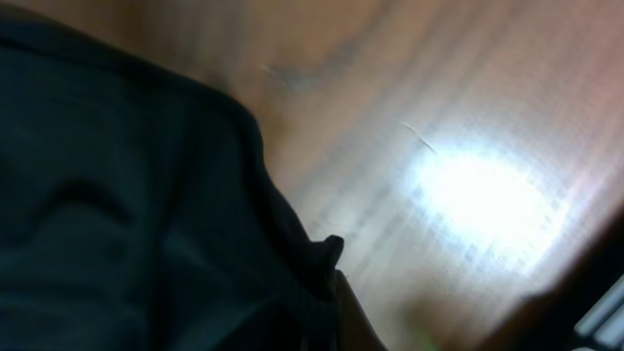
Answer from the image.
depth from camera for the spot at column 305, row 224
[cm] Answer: 18.6 cm or so.
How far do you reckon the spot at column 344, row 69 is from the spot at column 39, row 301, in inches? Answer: My estimate is 8.2 in.
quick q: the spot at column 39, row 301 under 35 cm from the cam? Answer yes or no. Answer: yes
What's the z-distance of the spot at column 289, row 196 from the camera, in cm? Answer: I'd estimate 18.0 cm.
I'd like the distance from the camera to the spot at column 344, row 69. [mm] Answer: About 157 mm from the camera.
